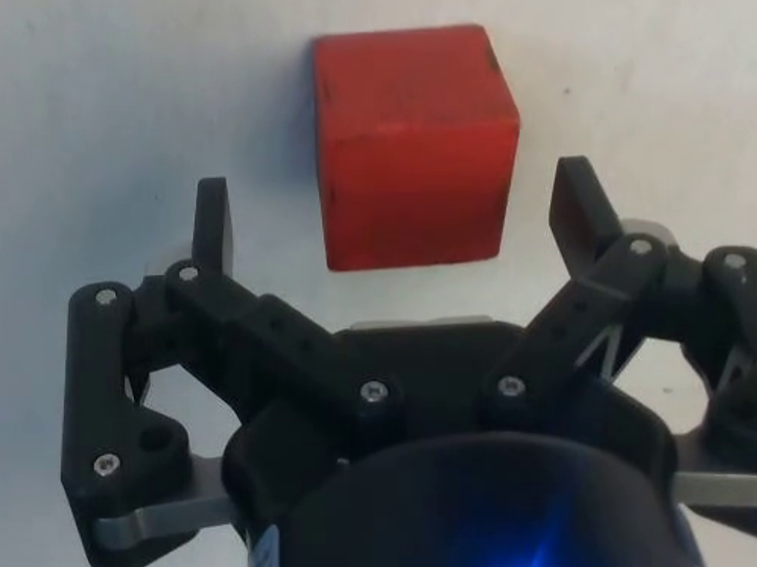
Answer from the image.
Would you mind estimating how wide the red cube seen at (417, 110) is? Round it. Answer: Maybe 5 cm.
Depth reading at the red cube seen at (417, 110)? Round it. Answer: Its depth is about 24 cm.
